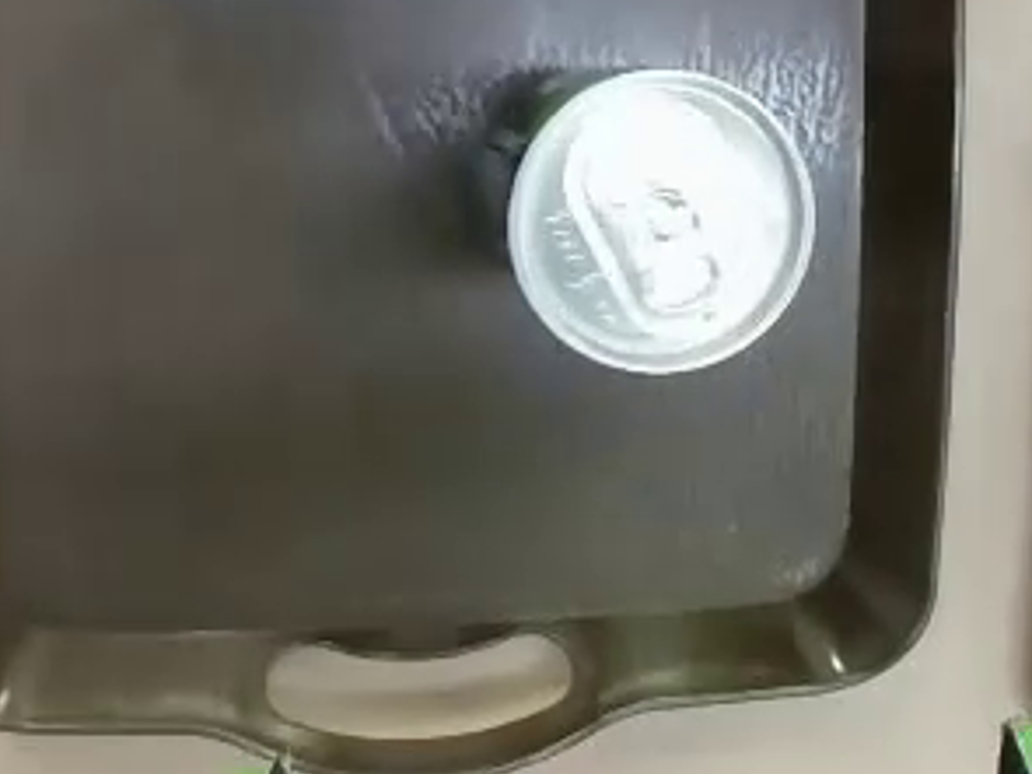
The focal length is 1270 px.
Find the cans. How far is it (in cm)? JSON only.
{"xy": [662, 222], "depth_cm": 21.3}
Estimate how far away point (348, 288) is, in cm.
32.5
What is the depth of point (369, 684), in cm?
34.5
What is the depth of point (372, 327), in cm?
32.8
